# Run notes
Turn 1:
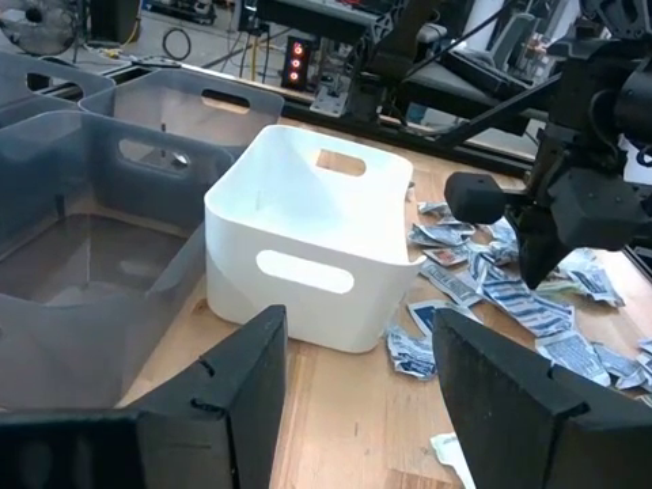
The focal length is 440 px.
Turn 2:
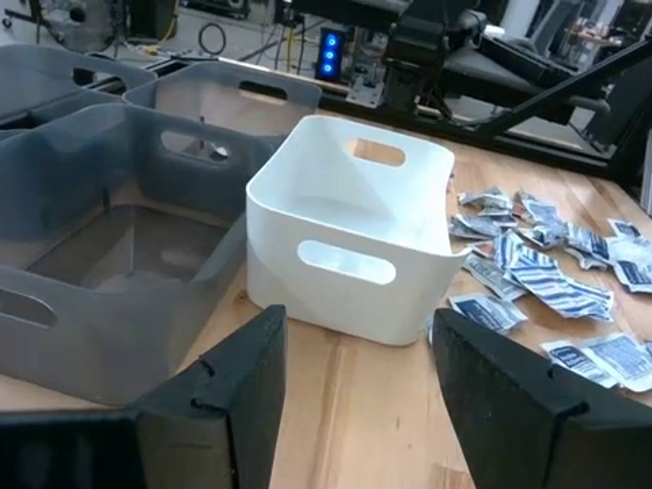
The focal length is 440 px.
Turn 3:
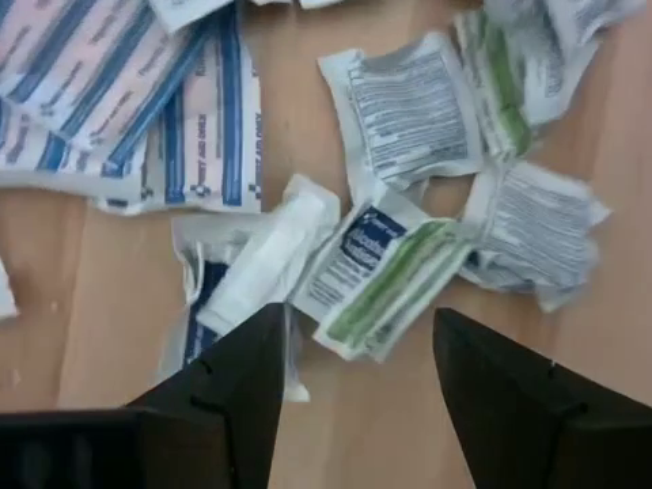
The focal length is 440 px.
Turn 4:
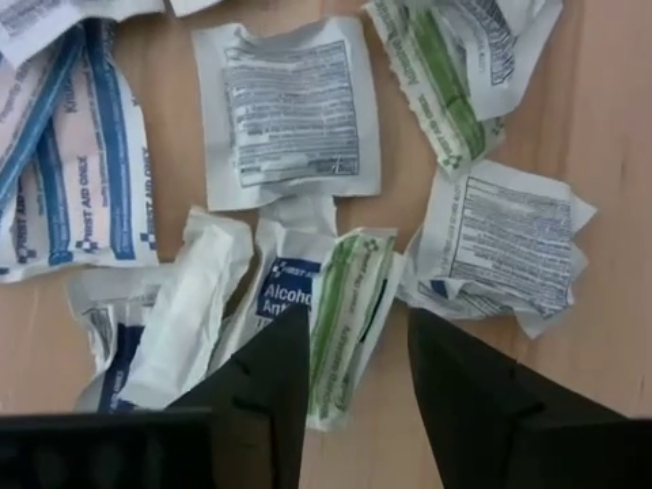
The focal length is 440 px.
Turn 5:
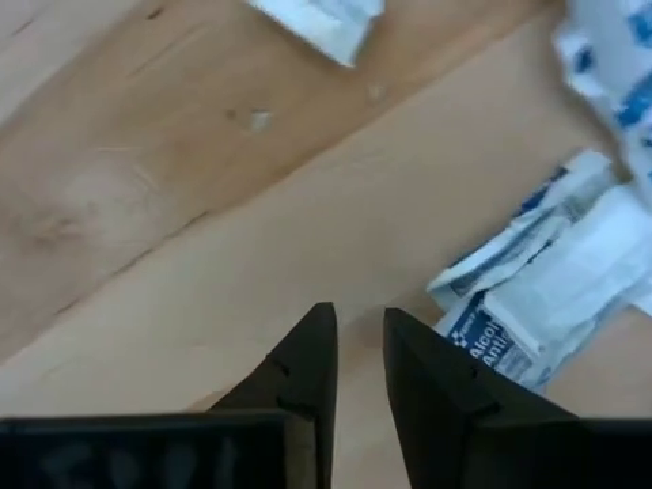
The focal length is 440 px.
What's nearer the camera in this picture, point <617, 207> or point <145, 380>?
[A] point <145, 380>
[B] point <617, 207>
B
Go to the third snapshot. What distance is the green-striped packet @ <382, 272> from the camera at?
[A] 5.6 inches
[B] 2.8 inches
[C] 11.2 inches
A
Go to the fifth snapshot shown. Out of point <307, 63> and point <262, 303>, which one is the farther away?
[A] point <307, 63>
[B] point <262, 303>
B
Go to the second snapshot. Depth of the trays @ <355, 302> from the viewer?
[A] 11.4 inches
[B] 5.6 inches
A
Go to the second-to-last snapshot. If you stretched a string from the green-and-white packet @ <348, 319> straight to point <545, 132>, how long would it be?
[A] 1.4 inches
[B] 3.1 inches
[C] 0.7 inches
B
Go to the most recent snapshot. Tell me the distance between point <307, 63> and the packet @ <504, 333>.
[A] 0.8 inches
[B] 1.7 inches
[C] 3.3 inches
C
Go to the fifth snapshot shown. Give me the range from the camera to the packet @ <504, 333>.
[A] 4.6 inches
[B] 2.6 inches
A
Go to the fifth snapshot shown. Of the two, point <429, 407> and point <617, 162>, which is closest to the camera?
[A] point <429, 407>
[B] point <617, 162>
A
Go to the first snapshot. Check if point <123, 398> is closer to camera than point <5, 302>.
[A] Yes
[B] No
B
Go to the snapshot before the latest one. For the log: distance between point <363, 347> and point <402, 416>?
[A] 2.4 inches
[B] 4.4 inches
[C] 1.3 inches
C
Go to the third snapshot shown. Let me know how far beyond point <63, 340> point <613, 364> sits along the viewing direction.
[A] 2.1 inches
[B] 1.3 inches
B
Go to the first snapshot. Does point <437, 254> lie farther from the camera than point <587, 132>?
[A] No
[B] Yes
B
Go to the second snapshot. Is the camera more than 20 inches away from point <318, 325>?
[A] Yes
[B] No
B
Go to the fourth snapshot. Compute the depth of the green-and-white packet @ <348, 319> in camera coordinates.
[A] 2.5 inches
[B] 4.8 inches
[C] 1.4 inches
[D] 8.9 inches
B
